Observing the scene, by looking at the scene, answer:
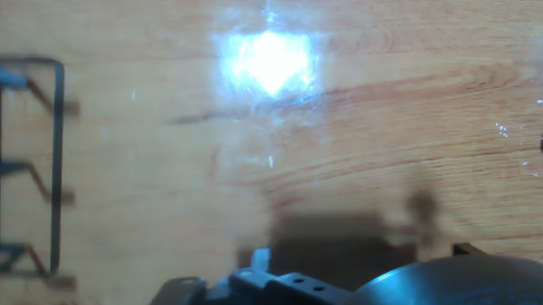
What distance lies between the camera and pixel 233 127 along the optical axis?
424 mm

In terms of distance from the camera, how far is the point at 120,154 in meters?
0.426

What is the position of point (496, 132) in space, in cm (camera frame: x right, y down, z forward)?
(20.6, -1.8, 42.2)

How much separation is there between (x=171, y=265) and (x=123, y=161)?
106 mm

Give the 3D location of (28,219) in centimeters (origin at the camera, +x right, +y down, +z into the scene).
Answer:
(-22.1, 6.1, 42.9)

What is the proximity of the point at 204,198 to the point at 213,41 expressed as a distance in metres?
0.143

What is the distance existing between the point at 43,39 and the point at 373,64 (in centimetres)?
29.9

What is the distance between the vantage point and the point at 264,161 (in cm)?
42.5

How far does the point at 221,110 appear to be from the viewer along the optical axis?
16.66 inches

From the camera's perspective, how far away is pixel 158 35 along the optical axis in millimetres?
420

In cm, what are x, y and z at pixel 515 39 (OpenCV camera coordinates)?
(22.2, -10.3, 41.8)

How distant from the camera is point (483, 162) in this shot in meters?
0.424

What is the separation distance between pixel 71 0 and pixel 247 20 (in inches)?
6.25

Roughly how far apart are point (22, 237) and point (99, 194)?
0.081m

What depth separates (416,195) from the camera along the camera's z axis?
0.426m

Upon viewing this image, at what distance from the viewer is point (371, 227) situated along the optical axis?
0.428m

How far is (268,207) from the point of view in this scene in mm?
427

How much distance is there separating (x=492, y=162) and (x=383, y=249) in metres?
0.128
